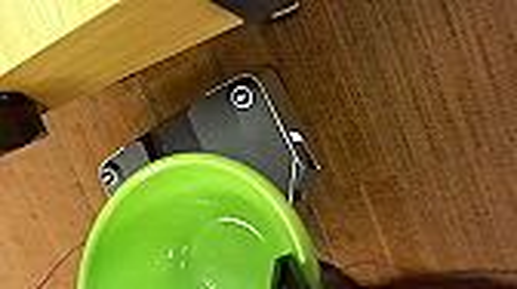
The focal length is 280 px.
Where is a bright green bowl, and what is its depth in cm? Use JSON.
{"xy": [195, 225], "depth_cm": 17.8}
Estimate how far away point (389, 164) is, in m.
0.88
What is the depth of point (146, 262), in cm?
16.3
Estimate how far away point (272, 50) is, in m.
0.91
